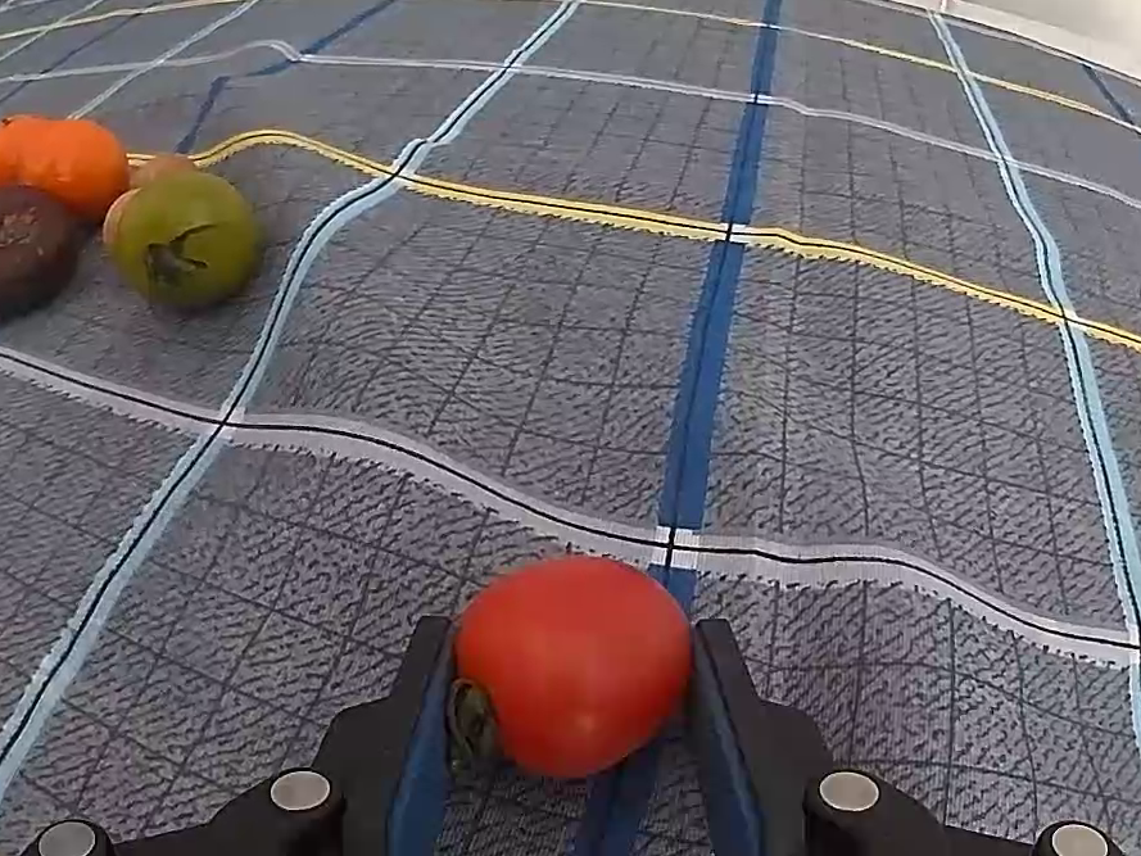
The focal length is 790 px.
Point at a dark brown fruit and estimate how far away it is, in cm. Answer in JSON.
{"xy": [13, 240], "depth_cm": 18.8}
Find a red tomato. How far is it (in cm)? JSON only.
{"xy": [576, 652], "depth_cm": 10.5}
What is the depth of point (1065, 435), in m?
0.168
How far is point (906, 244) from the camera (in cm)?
22.2
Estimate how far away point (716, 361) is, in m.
0.183
